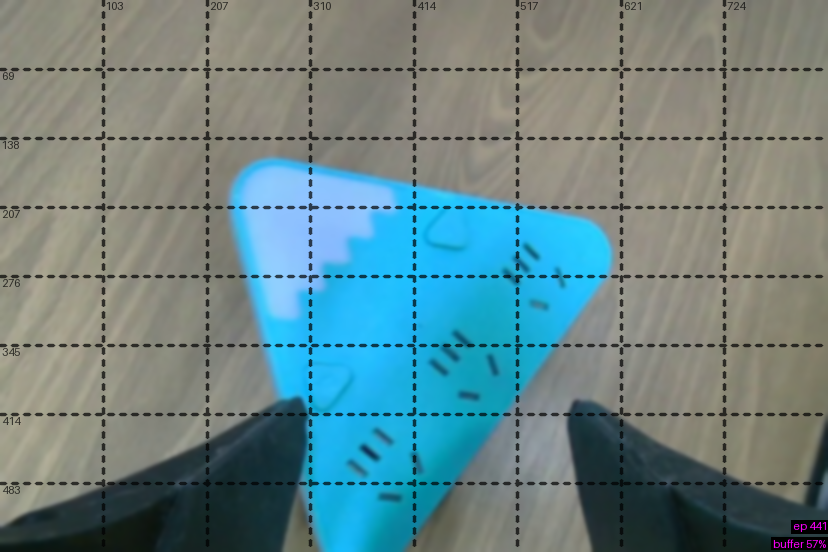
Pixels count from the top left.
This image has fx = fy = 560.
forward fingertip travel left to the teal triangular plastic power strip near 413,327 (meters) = 0.039
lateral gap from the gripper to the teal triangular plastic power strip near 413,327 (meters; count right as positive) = -0.009
